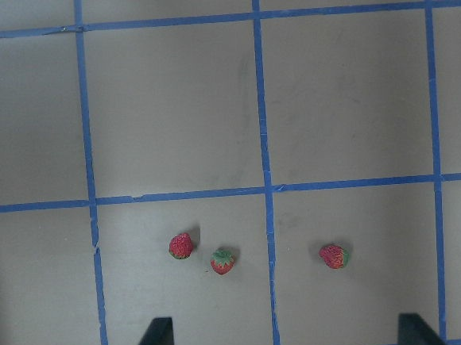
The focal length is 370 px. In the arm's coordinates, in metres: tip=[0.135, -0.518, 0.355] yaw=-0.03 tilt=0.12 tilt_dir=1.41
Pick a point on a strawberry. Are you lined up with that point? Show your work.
Strawberry: pixel (223, 261)
Where the gripper would land: (263, 236)
Gap right in the image: about -0.053 m
Gap up in the image: about -0.029 m
Image right, in the arm's axes = (cos(yaw), sin(yaw)) = (cos(-0.03), sin(-0.03)) = (1.000, -0.030)
Image up, in the arm's axes = (-sin(yaw), cos(yaw)) = (0.030, 1.000)
Move = gap right * image right + gap up * image up = -0.053 * (1.000, -0.030) + (-0.029) * (0.030, 1.000) = (-0.054, -0.027) m
New position = tip + move = (0.135, -0.518) + (-0.054, -0.027) = (0.081, -0.545) m
Distance to move = sqrt((-0.054)^2 + (-0.027)^2) = 0.060 m
Lined up (within 0.02 m)? 0.060 >= 0.02, so no
